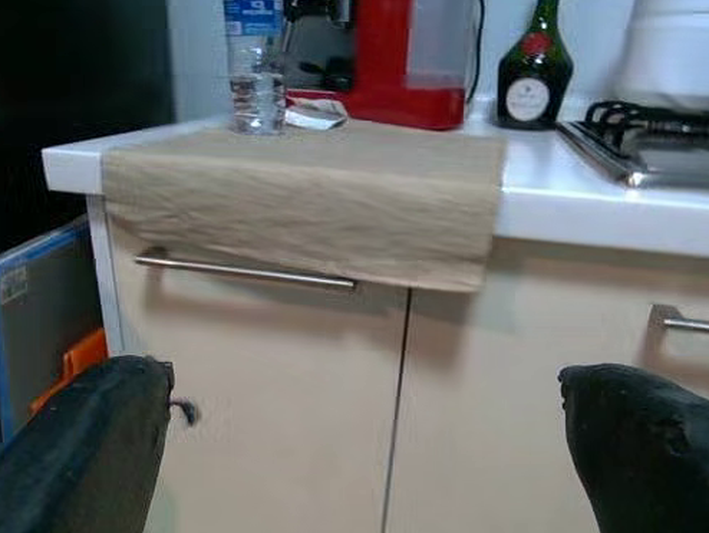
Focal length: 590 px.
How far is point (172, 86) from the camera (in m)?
0.940
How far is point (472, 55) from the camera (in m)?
0.818
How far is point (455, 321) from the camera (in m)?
0.486
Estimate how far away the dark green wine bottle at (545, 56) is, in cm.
75.6
